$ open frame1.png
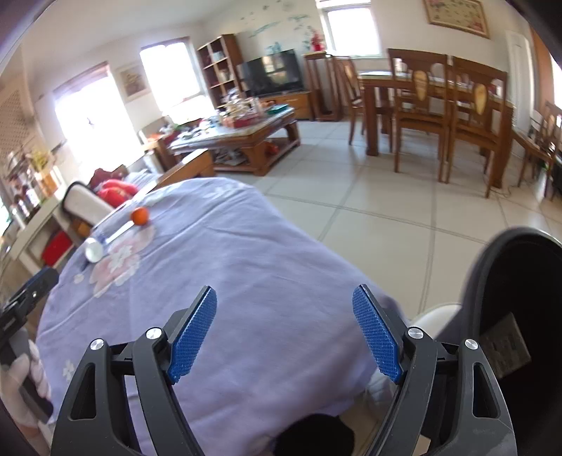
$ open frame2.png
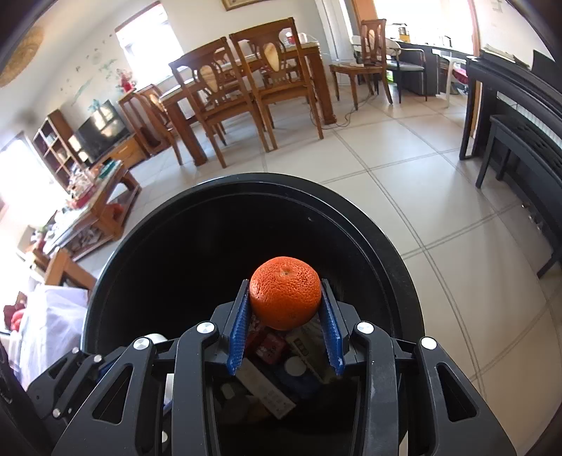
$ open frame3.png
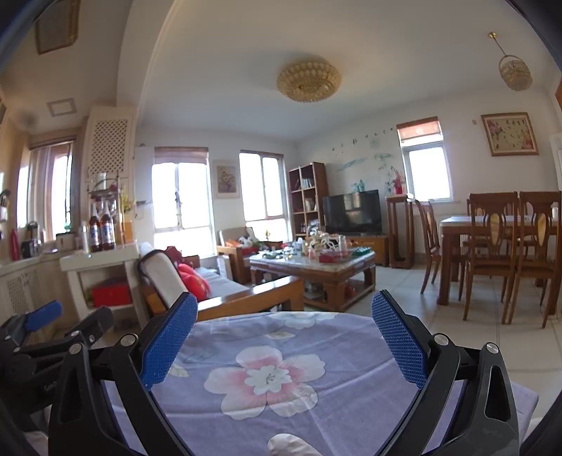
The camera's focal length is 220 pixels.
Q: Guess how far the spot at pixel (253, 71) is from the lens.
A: 205.5 centimeters, roughly.
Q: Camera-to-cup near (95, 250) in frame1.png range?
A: Looks like 30.5 centimeters.
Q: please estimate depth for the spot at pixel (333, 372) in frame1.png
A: 14.1 centimeters.
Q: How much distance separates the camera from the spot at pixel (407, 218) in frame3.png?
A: 292.5 centimeters or so.
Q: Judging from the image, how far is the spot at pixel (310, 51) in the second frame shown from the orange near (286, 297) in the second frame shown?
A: Close to 182.6 centimeters.
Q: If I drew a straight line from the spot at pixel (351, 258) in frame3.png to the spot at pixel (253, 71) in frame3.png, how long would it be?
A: The distance is about 244.9 centimeters.
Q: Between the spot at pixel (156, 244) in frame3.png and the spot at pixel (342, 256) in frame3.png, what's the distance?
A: Somewhere around 279.3 centimeters.
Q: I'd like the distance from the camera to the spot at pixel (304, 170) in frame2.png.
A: It's roughly 140.8 centimeters from the lens.
